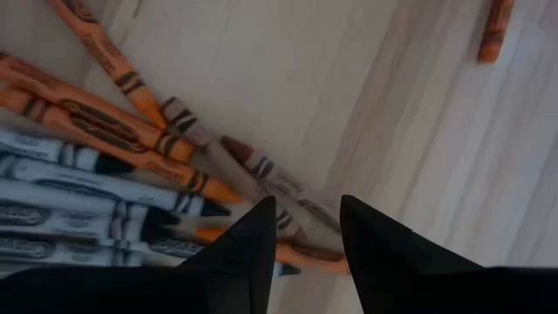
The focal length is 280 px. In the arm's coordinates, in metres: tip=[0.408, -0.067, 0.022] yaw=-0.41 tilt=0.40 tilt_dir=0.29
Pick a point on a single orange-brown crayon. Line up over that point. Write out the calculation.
Single orange-brown crayon: at (496, 30)
Where the gripper would land: (288, 192)
Offset right in the picture ≈ 0.116 m
Offset up in the picture ≈ 0.083 m
Picture right, in the arm's axes = (cos(yaw), sin(yaw)) = (cos(-0.41), sin(-0.41)) = (0.917, -0.399)
Picture up, in the arm's axes = (-sin(yaw), cos(yaw)) = (0.399, 0.917)
Move = offset right * picture right + offset up * picture up = 0.116 * (0.917, -0.399) + 0.083 * (0.399, 0.917) = (0.139, 0.030) m
Goal = tip + move = (0.408, -0.067) + (0.139, 0.030) = (0.547, -0.037) m
Distance to move = sqrt(0.139^2 + 0.030^2) = 0.142 m
Lined up to begin with (within 0.02 m)? 0.142 >= 0.02, so no
